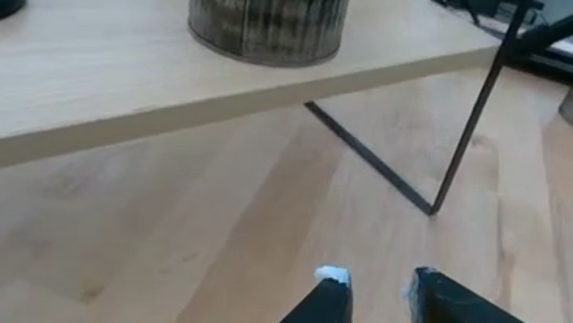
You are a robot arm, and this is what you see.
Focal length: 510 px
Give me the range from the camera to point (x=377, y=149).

Looks like 45.5 cm.

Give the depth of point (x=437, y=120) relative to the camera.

Somewhere near 51.3 cm.

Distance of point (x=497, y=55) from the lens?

It's about 30.1 cm away.

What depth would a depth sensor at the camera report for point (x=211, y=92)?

That's 20.9 cm.

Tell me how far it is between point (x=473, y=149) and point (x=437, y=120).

About 5.2 cm.

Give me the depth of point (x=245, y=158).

Looks like 41.8 cm.

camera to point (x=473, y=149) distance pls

About 48.0 cm from the camera.

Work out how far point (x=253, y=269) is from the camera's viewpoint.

32.6 cm or so.

